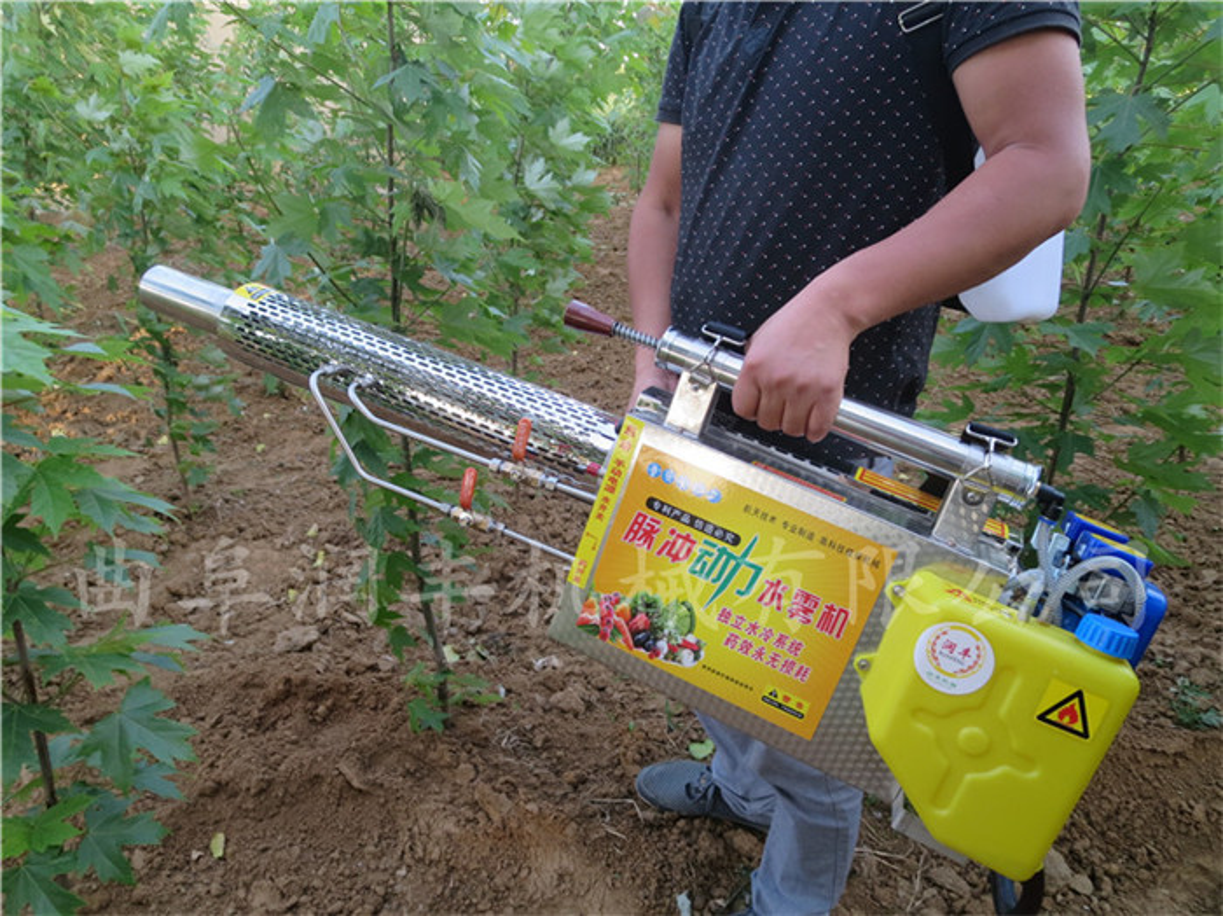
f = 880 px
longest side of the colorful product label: 27.5cm
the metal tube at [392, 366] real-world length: 55.8cm
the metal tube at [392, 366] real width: 8.3cm
